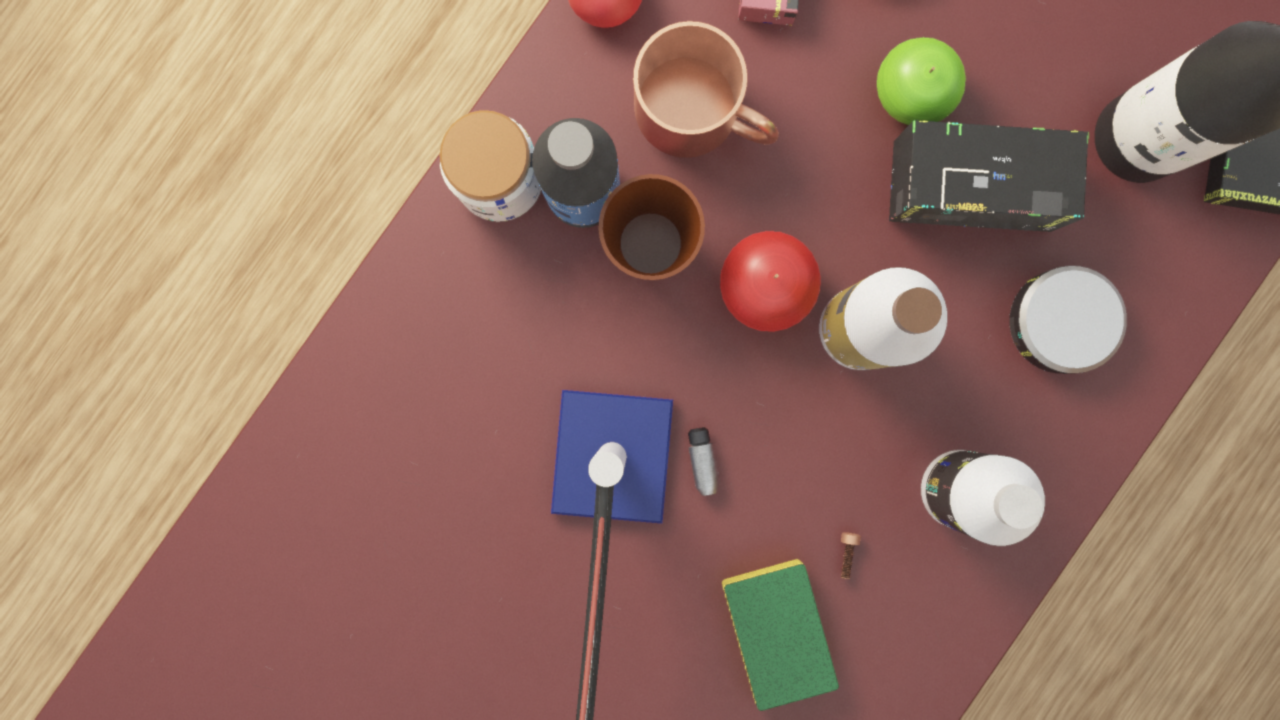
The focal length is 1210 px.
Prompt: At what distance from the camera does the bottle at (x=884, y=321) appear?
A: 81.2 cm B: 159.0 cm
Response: A

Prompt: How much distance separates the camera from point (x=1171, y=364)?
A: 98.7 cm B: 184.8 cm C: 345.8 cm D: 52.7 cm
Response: A

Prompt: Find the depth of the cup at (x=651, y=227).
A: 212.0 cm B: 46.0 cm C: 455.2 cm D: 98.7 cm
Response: D

